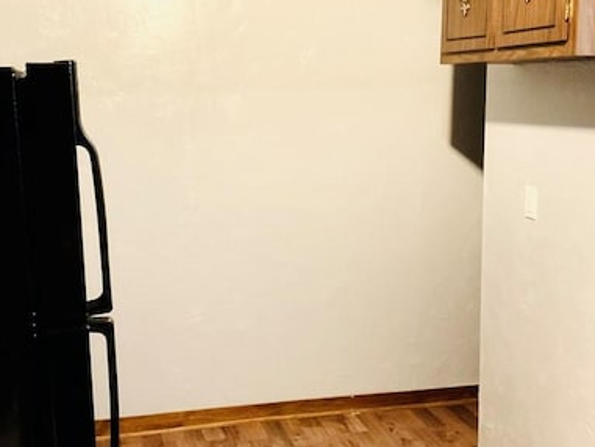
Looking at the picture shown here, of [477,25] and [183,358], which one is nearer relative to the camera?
[477,25]

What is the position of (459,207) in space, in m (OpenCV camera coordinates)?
(0.79, -0.08, 4.12)

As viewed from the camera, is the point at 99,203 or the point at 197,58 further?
the point at 197,58

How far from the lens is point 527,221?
3.06m

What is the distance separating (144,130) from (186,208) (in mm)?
403

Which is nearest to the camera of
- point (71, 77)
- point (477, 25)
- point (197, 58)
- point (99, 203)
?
point (71, 77)

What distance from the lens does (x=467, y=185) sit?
4.11m

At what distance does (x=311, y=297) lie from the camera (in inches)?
158

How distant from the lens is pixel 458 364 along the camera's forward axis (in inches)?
168

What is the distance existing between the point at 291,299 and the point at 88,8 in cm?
162

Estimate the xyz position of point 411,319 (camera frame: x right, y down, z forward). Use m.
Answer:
(0.56, 0.47, 4.15)

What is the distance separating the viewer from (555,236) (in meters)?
2.90

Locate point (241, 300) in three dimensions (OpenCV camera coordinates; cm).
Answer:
(-27, 36, 391)

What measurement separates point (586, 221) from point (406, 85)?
4.66ft

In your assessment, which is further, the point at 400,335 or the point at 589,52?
the point at 400,335

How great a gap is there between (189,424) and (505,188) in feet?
6.00

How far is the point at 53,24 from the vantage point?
347 centimetres

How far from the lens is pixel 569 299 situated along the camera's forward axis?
285 cm

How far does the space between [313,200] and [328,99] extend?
1.57 ft

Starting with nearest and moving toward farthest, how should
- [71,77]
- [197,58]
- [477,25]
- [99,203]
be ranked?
1. [71,77]
2. [99,203]
3. [477,25]
4. [197,58]

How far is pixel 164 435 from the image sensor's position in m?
3.82

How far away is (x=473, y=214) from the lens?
415 centimetres

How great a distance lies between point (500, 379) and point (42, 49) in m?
2.31
